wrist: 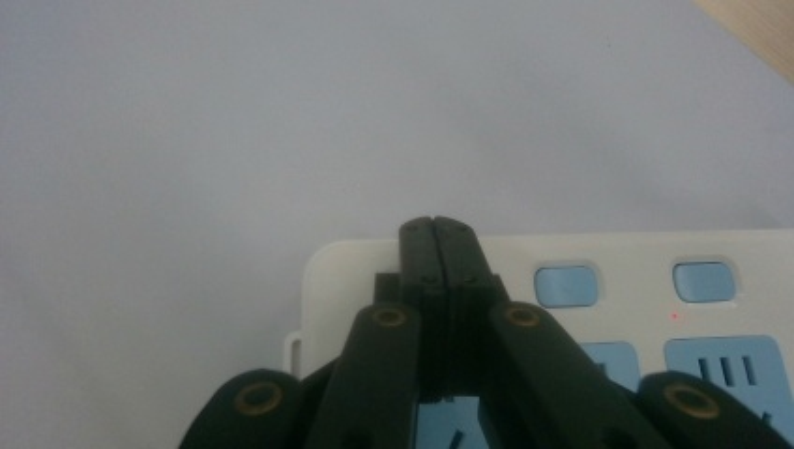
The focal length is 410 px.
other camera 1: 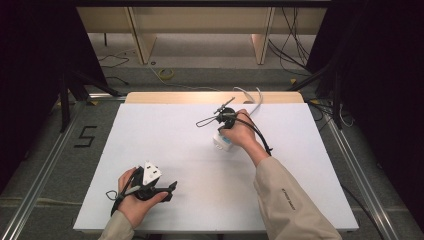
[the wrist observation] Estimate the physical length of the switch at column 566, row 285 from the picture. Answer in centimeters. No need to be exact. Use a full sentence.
Based on the photo, the length of the switch at column 566, row 285 is estimated at 2 cm.
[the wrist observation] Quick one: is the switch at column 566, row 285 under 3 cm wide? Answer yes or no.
Yes
